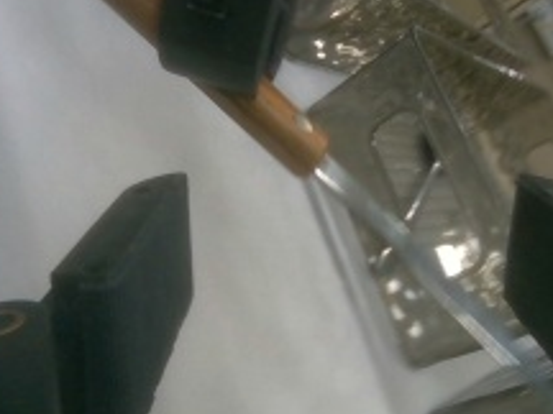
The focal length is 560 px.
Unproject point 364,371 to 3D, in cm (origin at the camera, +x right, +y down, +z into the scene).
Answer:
(4.0, 7.4, 25.3)

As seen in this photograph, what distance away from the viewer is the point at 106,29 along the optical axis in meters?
0.23

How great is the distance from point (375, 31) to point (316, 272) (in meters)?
0.15

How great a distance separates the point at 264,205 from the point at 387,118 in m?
0.08

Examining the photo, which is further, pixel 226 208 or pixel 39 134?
pixel 226 208

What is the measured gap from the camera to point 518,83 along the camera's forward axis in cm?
40.5

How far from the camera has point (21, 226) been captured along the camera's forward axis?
6.65 inches

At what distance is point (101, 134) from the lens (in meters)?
0.20

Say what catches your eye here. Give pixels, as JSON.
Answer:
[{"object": "blade", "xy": [423, 261]}]

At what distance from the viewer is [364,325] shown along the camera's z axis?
10.52 inches

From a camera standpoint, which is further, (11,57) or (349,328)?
(349,328)

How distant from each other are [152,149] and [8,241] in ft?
0.23

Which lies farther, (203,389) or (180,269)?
(203,389)

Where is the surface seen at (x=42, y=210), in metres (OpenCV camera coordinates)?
(-0.073, 0.001, 0.176)

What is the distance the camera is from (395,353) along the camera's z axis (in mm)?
274

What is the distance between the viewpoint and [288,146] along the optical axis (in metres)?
0.14

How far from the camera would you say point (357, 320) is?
26.4 cm

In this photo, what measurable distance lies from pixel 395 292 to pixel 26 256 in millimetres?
174
